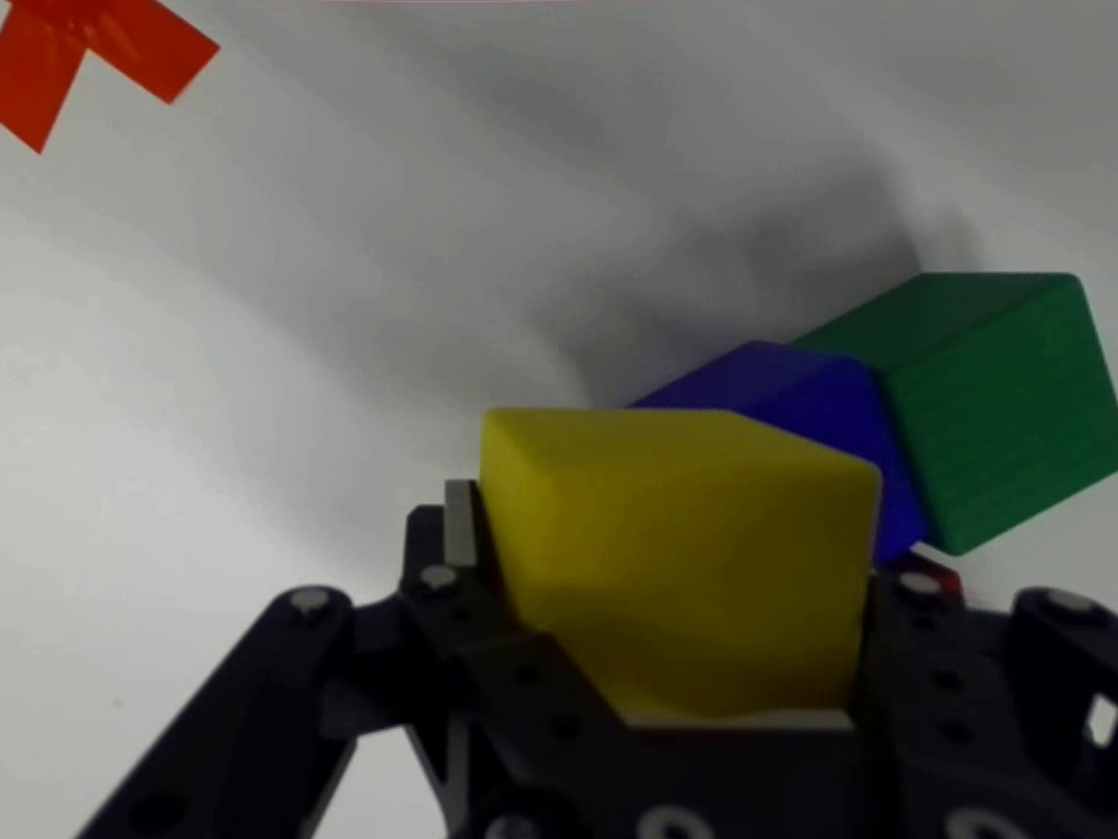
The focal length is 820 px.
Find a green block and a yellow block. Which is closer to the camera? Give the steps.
Green block: pixel (978, 348), depth ≈ 17.9 cm
Yellow block: pixel (681, 521), depth ≈ 11.5 cm
Depths: 11.5 < 17.9
Closer to the camera: yellow block
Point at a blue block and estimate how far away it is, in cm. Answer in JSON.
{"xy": [798, 390], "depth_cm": 17.8}
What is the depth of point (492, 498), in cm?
14.7
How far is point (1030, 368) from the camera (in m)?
0.182
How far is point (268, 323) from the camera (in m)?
0.208
